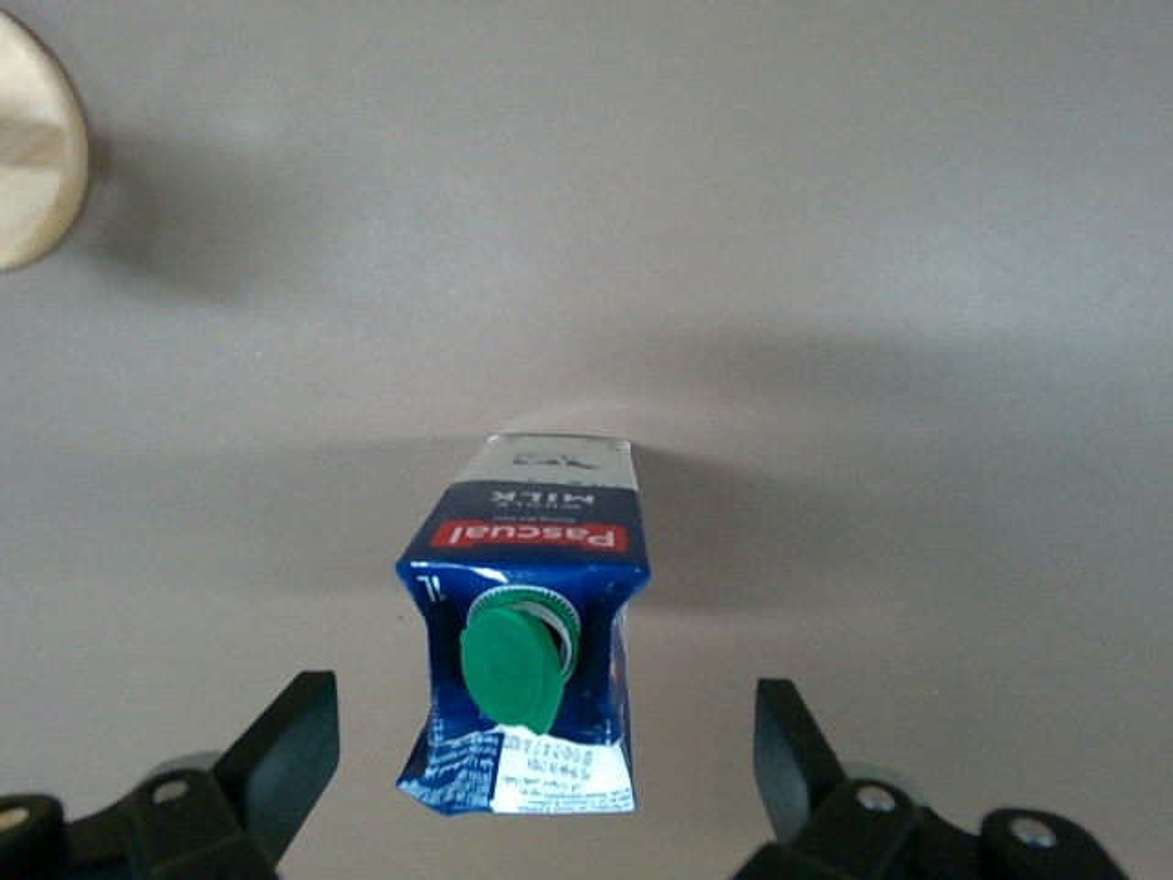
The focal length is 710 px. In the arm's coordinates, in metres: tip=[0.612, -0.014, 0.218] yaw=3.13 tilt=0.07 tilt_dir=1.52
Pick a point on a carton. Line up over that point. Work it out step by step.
Carton: at (526, 607)
Where the gripper would land: (551, 688)
Gap right in the picture ~ -0.007 m
Gap up in the picture ~ 0.016 m
Picture right, in the arm's axes = (cos(yaw), sin(yaw)) = (cos(3.13), sin(3.13)) = (-1.000, 0.012)
Picture up, in the arm's axes = (-sin(yaw), cos(yaw)) = (-0.012, -1.000)
Move = gap right * picture right + gap up * picture up = -0.007 * (-1.000, 0.012) + 0.016 * (-0.012, -1.000) = (0.007, -0.016) m
New position = tip + move = (0.612, -0.014) + (0.007, -0.016) = (0.619, -0.030) m
Length of the move = sqrt(0.007**2 + (-0.016)**2) = 0.017 m
Lined up already (within 0.02 m)? 0.017 < 0.02, so yes
